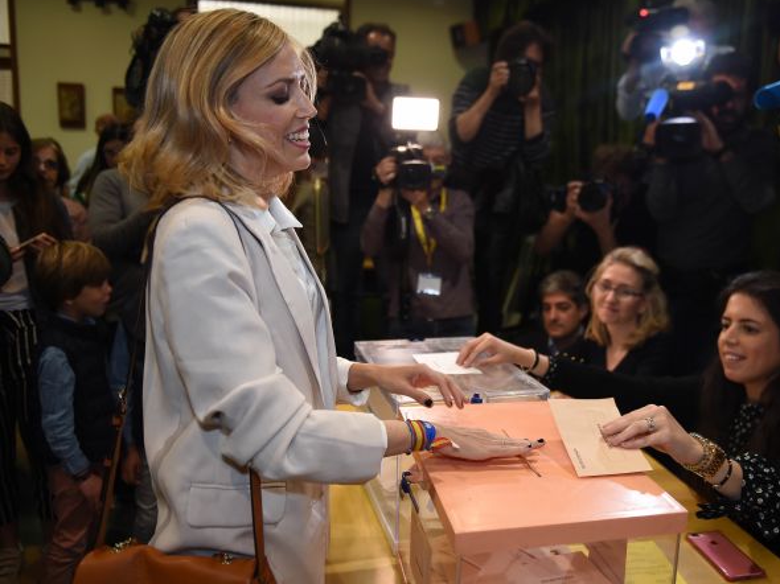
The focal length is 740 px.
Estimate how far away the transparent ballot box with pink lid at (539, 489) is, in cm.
97.6
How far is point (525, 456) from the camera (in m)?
1.100
